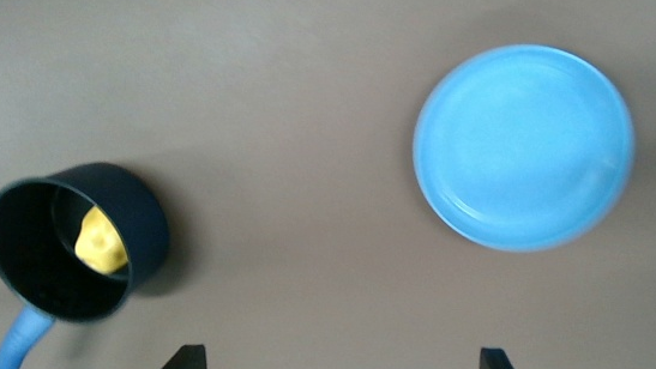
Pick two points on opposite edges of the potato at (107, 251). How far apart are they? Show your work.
Real span ~ 6.5 cm
Opposite edges: (81, 225), (123, 267)
Span in the image = sqrt((123 - 81)**2 + (267 - 225)**2) = 59 px
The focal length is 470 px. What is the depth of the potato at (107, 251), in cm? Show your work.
Depth = focal length * real span / span in the image = 470 * 6.5 / 59 = 51.8 cm
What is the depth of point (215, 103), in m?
0.50
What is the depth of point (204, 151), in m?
0.52
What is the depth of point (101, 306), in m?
0.52
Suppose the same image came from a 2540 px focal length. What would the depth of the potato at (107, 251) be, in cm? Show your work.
Depth = focal length * real span / span in the image = 2540 * 6.5 / 59 = 279.8 cm
